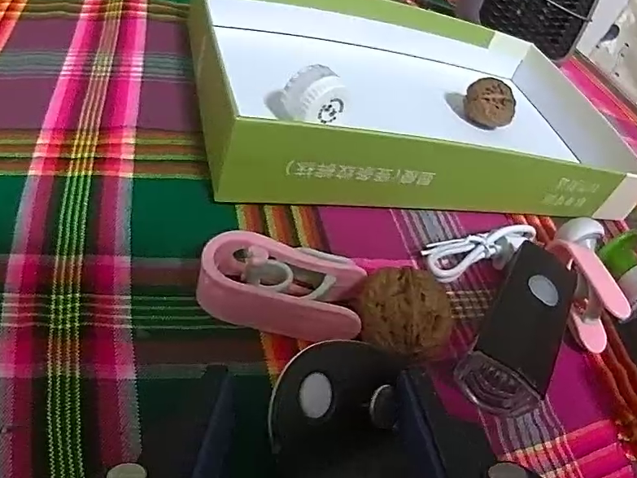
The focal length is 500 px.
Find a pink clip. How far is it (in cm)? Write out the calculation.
Location: (272, 289)
Opposite edges: (200, 268), (340, 302)
Span in the image = sqrt((340 - 200)**2 + (302 - 268)**2) = 144 px
Real span ~ 4.1 cm
Depth = focal length * real span / span in the image = 500 * 4.1 / 144 = 14.2 cm
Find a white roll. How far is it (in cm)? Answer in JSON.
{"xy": [312, 95], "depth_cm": 19.2}
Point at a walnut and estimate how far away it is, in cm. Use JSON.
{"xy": [489, 102], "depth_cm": 25.5}
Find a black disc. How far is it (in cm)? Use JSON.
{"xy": [341, 431], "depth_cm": 11.1}
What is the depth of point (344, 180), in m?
0.176
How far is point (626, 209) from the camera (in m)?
0.250
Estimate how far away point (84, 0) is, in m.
0.248
